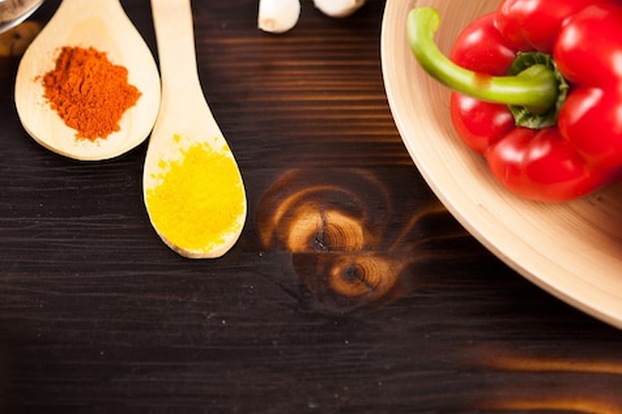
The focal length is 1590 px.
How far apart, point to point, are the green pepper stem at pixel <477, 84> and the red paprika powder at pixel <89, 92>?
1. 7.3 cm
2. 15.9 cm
2
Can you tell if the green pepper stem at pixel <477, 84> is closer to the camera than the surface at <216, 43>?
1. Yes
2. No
1
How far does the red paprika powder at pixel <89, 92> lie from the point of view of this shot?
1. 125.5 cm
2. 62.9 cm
2
